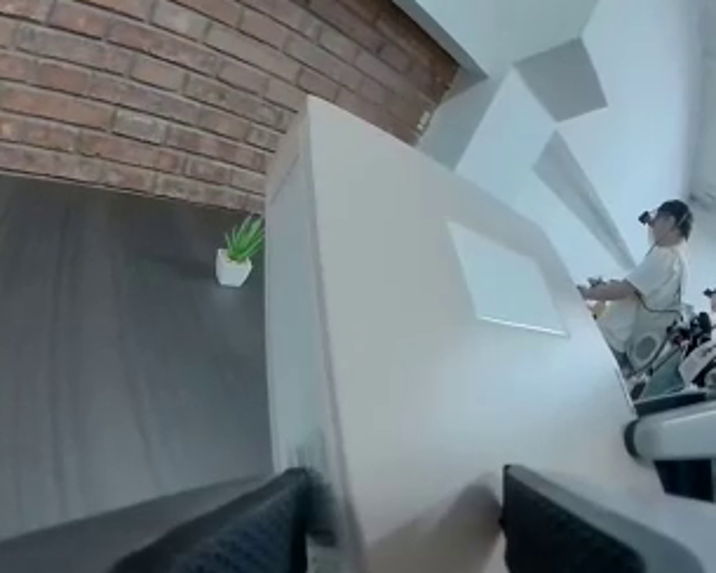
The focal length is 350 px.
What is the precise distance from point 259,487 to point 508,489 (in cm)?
6.3

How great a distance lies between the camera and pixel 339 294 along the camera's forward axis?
0.332 feet

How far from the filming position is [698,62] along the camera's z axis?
68.16 inches

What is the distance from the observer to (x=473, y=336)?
0.372 ft

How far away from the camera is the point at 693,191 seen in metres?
3.773

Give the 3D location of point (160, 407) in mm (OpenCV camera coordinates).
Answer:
(-217, 129, 355)

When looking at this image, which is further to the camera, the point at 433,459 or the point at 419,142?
the point at 419,142

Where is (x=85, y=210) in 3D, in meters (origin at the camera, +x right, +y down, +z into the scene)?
(-0.531, -0.149, 0.606)

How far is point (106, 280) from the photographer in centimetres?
47.9

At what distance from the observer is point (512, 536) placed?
0.249ft

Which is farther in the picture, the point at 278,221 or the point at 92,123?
the point at 92,123

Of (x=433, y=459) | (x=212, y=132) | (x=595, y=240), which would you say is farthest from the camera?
(x=595, y=240)

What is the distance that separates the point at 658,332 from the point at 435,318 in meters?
1.720

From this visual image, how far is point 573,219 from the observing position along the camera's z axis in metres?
2.242

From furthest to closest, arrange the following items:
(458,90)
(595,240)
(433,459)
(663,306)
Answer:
(595,240)
(663,306)
(458,90)
(433,459)

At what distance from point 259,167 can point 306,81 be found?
0.833ft

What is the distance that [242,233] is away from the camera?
0.607 m

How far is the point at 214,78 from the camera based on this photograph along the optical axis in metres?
0.721

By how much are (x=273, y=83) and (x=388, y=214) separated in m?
0.850

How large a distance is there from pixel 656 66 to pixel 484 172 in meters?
1.594

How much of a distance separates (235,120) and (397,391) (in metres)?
0.886

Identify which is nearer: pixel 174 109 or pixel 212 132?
pixel 174 109

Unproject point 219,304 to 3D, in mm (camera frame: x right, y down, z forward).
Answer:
(-225, 28, 562)
